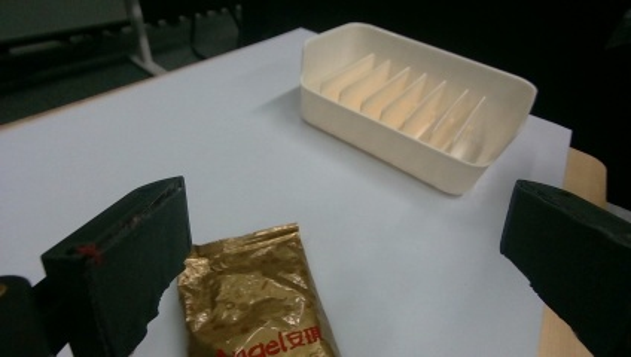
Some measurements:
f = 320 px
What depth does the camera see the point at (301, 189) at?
Looks like 31.7 cm.
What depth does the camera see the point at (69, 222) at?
Looks like 25.6 cm.
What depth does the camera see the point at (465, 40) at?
Looks like 81.7 cm.
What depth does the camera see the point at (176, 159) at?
Looks like 32.4 cm.
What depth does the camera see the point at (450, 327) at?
Looks like 23.4 cm.
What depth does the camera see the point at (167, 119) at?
Looks like 37.2 cm.
